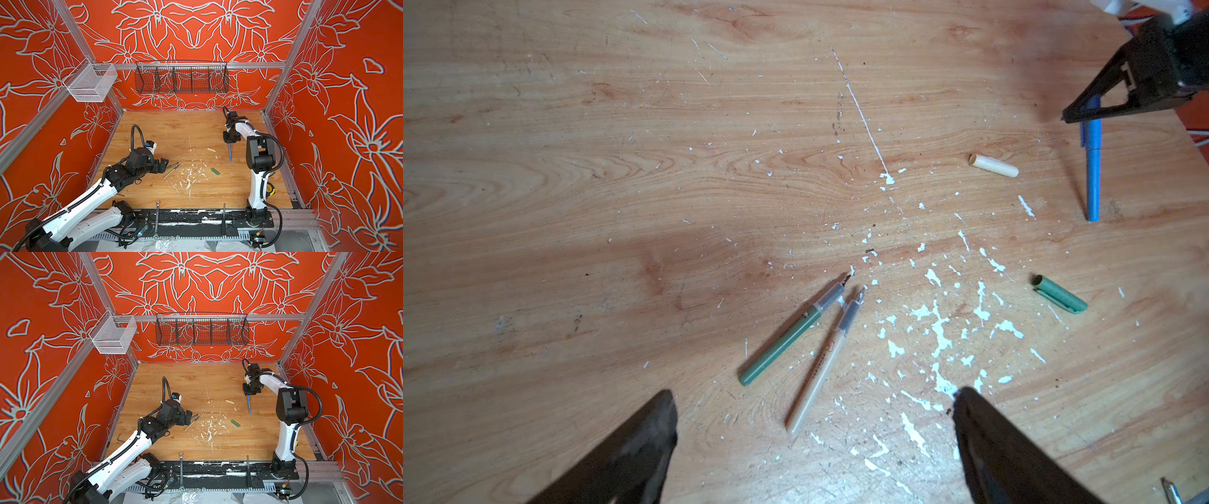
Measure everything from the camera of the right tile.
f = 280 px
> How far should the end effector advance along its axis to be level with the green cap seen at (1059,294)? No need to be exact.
177 mm
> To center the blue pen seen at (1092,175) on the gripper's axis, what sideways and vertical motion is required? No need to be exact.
338 mm to the right and 3 mm up
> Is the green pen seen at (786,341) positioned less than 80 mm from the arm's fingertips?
no
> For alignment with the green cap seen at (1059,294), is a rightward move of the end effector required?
yes
